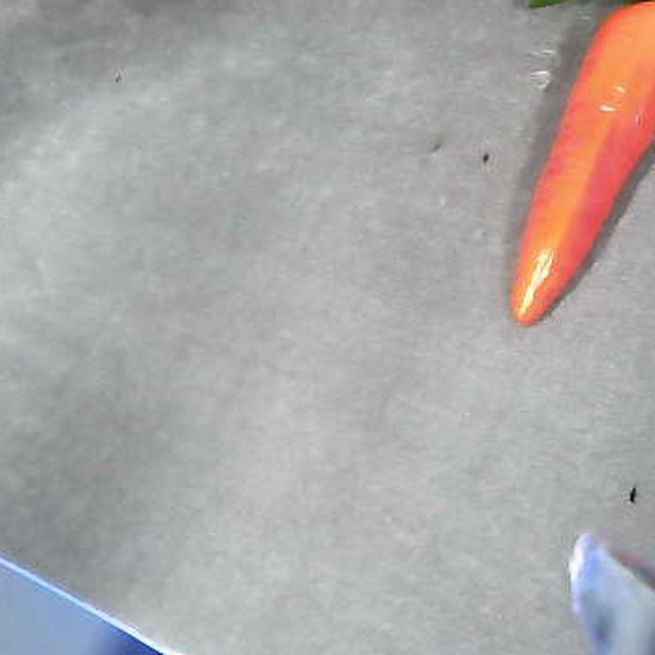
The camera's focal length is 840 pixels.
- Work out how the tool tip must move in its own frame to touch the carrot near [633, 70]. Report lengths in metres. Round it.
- The move is 0.14 m right, 0.07 m up and 0.25 m forward.
